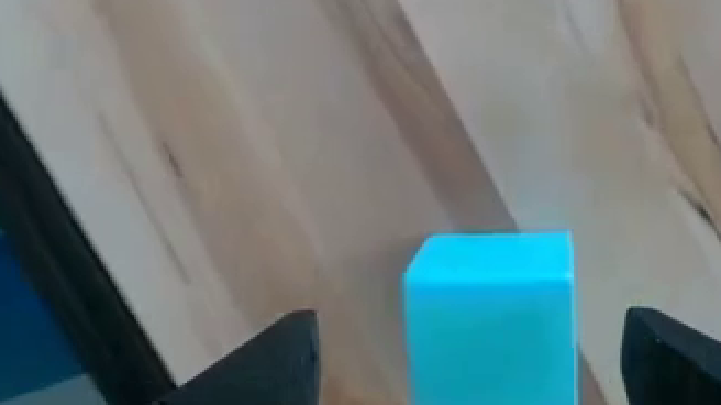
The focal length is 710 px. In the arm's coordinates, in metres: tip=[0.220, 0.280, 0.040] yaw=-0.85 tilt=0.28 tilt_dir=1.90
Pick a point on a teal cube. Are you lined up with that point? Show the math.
Teal cube: pixel (491, 326)
Spot straight below the gripper: (498, 300)
Error right in the image ≈ -0.002 m
Error up in the image ≈ -0.005 m
Image right, in the arm's axes = (cos(yaw), sin(yaw)) = (cos(-0.85), sin(-0.85)) = (0.660, -0.751)
Image up, in the arm's axes = (-sin(yaw), cos(yaw)) = (0.751, 0.660)
Move = error right × image right + error up × image up = -0.002 × (0.660, -0.751) + (-0.005) × (0.751, 0.660) = (-0.005, -0.002) m
Target = tip + move = (0.220, 0.280) + (-0.005, -0.002) = (0.215, 0.278) m
Distance to move = √((-0.005)² + (-0.002)²) = 0.005 m
Lined up (within 0.02 m)? 0.005 < 0.02, so yes
